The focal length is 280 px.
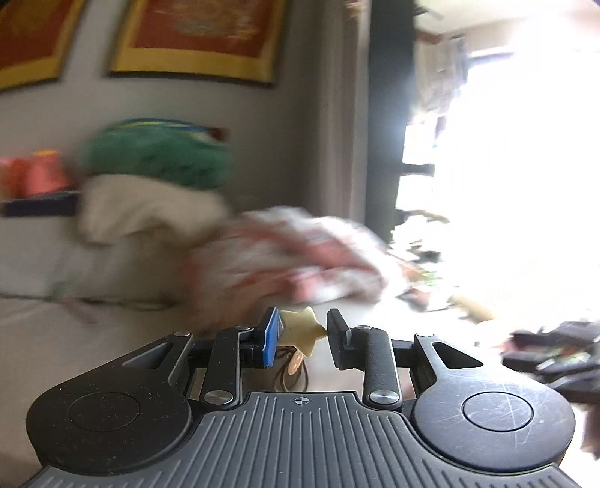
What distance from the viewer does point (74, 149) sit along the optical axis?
76.3 cm

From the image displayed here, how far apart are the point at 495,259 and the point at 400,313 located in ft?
7.413

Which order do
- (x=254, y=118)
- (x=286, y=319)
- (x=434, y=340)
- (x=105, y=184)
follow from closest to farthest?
1. (x=434, y=340)
2. (x=286, y=319)
3. (x=105, y=184)
4. (x=254, y=118)

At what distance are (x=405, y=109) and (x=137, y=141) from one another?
0.927 m

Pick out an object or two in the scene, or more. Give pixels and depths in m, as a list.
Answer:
- cream star [303, 330]: 0.149 m

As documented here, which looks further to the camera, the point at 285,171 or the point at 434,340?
the point at 285,171

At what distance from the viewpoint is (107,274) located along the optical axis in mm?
727

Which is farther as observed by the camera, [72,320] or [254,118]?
[254,118]

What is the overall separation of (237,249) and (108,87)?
0.885 meters

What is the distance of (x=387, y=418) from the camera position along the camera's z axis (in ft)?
0.171

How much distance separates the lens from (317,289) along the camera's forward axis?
0.515m

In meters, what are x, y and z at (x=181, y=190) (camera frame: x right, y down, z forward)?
(-0.355, -0.173, 0.770)

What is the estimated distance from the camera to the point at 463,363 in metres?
0.074

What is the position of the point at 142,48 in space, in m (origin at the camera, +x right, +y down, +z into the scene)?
(-0.626, -0.789, 0.759)

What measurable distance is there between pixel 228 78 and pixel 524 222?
240.6 cm

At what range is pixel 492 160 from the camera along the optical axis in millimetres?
2076

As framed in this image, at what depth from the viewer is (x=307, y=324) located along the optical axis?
0.496 feet

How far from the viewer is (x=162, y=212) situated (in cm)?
71.8
